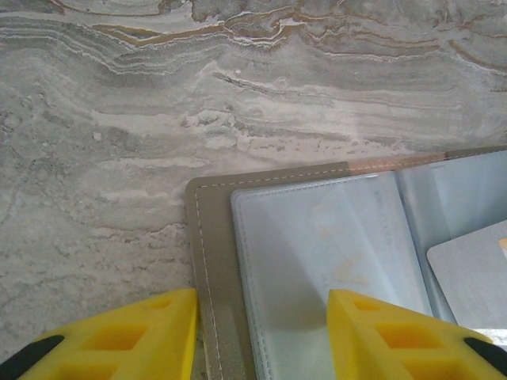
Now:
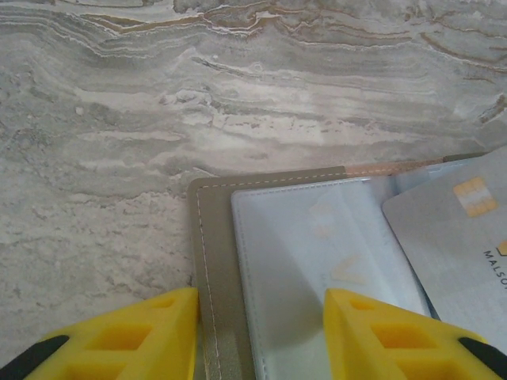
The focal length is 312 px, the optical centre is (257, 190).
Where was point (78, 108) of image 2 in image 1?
[95, 134]
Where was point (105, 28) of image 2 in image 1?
[120, 41]
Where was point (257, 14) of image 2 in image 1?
[281, 22]
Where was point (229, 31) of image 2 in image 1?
[251, 42]
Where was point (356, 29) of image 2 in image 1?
[383, 37]
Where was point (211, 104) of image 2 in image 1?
[234, 125]
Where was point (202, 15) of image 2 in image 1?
[222, 24]
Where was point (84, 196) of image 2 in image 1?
[107, 230]
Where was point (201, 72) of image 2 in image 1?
[223, 89]
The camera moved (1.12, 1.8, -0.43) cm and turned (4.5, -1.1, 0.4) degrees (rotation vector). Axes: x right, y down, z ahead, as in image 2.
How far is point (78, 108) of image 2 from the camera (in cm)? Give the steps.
Same point in image 1: (95, 134)
Lens distortion: small
Corrected for the turn = (95, 134) rotated by (-4.5, 1.1, -0.4) degrees = (104, 160)
Shift in y = 160 − 108 = 52 px
Pixels from centre = 160 − 190 = -30 px
Depth = (focal length × move down − pixels from centre × move ahead) ÷ shift = (312 × 1.8 − (-30) × (-0.43)) ÷ 52 = (561.6 − 12.9) ÷ 52 = 548.7 ÷ 52 = 10.6 cm
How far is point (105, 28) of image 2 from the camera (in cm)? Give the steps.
Same point in image 1: (120, 41)
Lens distortion: small
Corrected for the turn = (120, 41) rotated by (-4.5, 1.1, -0.4) degrees = (131, 72)
Shift in y = 72 − 28 = 44 px
Pixels from centre = 72 − 190 = -118 px
Depth = (focal length × move down − pixels from centre × move ahead) ÷ shift = (312 × 1.8 − (-118) × (-0.43)) ÷ 44 = (561.6 − 50.74) ÷ 44 = 510.86 ÷ 44 = 11.6 cm
